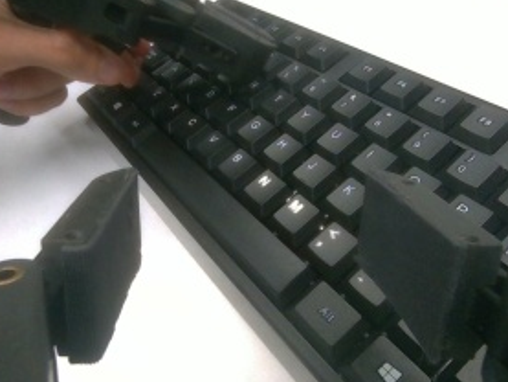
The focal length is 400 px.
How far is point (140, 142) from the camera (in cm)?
21.3
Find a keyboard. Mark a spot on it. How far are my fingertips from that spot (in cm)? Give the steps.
Where the fingertips would meet: at (245, 199), depth ~ 11.2 cm
Keyboard: at (255, 155), depth ~ 18.7 cm
Forward = object depth - fingertip depth = 18.7 - 11.2 = 7.5 cm
Right of the fingertips ~ 1.1 cm
Down from the fingertips ~ -1.5 cm
Distance = sqrt(forward**2 + right**2 + down**2) = sqrt(7.5**2 + 1.1**2 + (-1.5)**2) = 7.7 cm
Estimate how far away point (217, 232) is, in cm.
16.4
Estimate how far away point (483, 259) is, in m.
0.066
